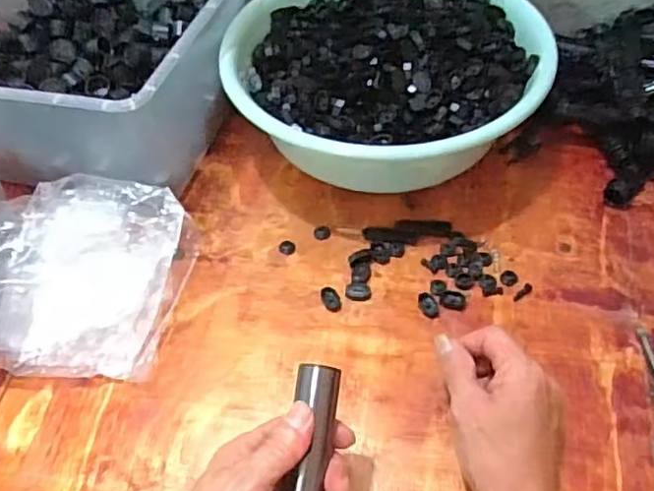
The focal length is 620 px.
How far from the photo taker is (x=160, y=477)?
0.448m

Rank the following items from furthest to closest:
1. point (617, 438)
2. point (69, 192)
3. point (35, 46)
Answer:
1. point (35, 46)
2. point (69, 192)
3. point (617, 438)

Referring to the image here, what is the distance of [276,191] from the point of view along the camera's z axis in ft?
2.016

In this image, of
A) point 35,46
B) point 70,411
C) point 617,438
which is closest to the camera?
point 617,438

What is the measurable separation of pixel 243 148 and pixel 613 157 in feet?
1.206

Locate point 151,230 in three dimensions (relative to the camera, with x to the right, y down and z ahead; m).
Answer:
(-0.150, -0.012, 0.531)

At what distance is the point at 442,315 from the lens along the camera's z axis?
51.1 centimetres

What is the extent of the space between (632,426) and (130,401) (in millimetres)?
384

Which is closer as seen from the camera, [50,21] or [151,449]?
[151,449]

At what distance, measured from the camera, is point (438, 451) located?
44.2 cm

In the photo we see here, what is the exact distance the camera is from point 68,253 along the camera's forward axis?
530mm

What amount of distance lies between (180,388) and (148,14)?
1.414 feet

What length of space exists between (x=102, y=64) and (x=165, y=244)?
264 mm

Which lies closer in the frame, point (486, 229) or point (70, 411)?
point (70, 411)

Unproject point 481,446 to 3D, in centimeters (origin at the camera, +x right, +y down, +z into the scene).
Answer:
(9.8, 12.7, 38.5)

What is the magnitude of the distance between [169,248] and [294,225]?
0.122 meters

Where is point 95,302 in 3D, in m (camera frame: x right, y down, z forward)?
(-0.190, 0.047, 0.507)

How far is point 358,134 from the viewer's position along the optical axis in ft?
1.851

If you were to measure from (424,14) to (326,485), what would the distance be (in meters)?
0.468

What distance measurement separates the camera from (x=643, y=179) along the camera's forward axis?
0.588 metres

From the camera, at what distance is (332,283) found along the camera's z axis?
53.6 cm

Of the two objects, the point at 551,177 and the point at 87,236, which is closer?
the point at 87,236

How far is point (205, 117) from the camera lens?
63.0 centimetres
